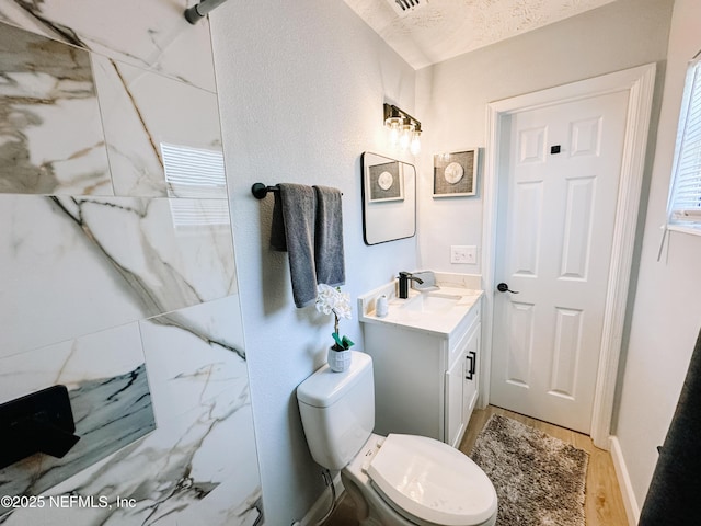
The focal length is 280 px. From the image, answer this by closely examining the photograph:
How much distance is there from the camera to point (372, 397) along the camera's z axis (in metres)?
1.34

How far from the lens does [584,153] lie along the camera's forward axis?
63.7 inches

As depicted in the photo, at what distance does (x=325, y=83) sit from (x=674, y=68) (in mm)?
1538

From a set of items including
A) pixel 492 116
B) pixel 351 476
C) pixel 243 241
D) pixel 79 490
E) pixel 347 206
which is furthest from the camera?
pixel 492 116

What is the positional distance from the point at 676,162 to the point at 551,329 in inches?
42.9

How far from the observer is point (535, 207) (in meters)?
1.79

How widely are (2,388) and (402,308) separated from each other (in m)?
1.53

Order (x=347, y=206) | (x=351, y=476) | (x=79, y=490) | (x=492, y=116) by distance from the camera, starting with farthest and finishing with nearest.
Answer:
(x=492, y=116), (x=347, y=206), (x=351, y=476), (x=79, y=490)

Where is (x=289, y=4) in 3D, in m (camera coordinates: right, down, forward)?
(-0.23, -0.97, 1.06)

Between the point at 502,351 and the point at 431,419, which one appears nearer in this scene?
the point at 431,419

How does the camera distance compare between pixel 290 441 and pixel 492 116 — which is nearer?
pixel 290 441

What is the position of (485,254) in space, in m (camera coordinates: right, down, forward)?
(0.91, -0.06, 1.91)

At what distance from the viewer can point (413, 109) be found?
6.50ft

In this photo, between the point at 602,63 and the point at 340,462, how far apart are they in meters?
2.35

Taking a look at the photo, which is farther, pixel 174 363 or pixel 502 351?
pixel 502 351

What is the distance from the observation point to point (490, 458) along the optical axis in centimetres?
166

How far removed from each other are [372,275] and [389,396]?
2.24ft

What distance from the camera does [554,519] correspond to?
1322 mm

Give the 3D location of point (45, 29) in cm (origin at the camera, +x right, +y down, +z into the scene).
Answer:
(-59, -45, 54)

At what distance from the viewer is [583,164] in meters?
1.62

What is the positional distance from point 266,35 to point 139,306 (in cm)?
98

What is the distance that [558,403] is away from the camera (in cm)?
189

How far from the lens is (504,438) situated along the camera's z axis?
1.80 meters
